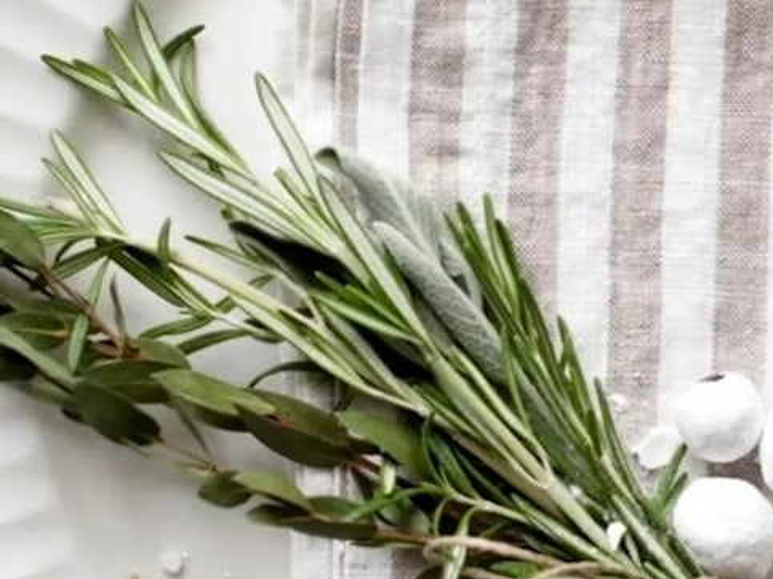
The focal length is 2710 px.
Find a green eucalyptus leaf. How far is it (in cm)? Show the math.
Position in the image: (308, 523)
Edges: (248, 511), (375, 538)
Size in the image = √((375 − 248)² + (538 − 511)²) = 130 px
Physical size ≈ 2.1 cm
Distance from the camera = focal length × physical size ÷ size in the image = 2710 × 2.1 ÷ 130 = 43.8 cm
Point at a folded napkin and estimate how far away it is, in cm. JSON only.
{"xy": [642, 197], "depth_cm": 46.8}
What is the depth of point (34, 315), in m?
0.450
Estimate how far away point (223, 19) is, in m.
0.480
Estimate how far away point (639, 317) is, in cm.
46.8
